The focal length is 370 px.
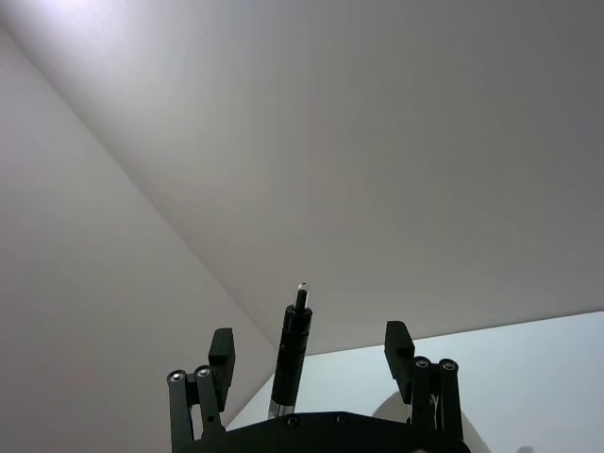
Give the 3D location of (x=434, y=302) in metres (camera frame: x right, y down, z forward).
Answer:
(0.195, 0.110, 0.537)

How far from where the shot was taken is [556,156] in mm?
331

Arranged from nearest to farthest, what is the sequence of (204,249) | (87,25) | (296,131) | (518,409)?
(518,409)
(296,131)
(87,25)
(204,249)

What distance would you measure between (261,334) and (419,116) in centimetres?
77.1

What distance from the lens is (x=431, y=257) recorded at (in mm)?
492

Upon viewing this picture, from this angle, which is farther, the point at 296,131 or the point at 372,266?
the point at 372,266

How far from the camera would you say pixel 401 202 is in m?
0.473

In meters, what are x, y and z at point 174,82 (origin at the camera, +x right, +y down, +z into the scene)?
(-0.210, -0.241, 0.618)

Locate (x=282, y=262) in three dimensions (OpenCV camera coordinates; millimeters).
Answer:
(-34, 71, 735)

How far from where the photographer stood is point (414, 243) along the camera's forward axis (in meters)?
0.497

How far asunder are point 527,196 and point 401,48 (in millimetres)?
193

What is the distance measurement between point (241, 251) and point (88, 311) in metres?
0.348

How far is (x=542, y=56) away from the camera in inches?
11.68

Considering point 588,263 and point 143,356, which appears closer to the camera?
point 588,263

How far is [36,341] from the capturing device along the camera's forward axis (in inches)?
27.93

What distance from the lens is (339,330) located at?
75.4 centimetres

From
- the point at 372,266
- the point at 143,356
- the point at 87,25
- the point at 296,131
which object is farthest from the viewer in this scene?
the point at 143,356

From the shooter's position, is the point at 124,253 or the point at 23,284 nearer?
the point at 23,284

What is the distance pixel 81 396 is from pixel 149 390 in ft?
0.433

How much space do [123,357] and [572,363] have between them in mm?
796

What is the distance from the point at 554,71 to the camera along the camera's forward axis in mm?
297

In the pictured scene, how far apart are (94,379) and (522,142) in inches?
33.26

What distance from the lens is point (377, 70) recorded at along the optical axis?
0.393m
